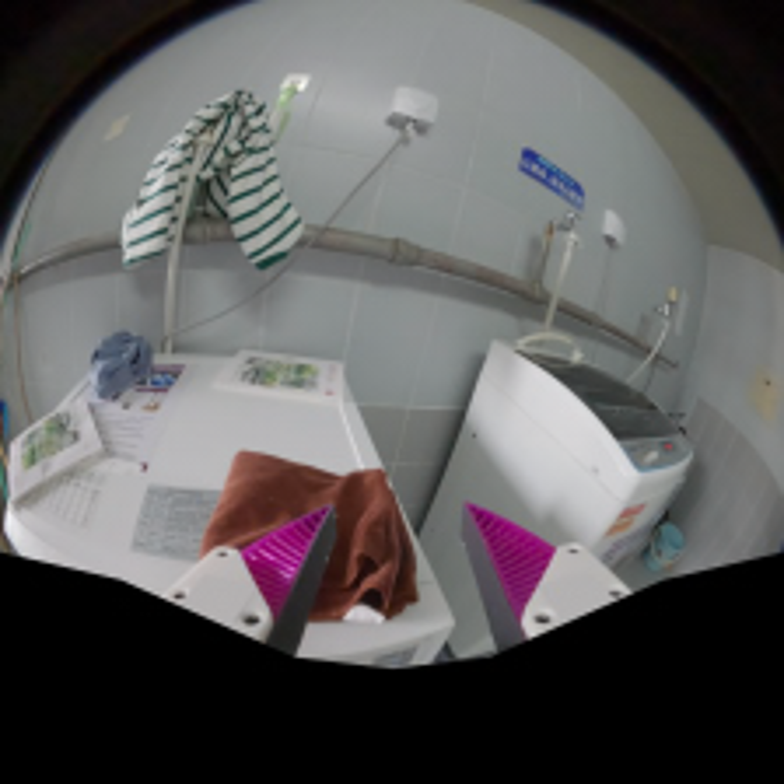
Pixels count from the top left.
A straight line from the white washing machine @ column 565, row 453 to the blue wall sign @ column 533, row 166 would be 77.7 cm long.
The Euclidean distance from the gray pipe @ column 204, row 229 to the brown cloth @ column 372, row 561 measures 57.4 cm.
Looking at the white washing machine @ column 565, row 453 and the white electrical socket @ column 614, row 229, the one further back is the white electrical socket.
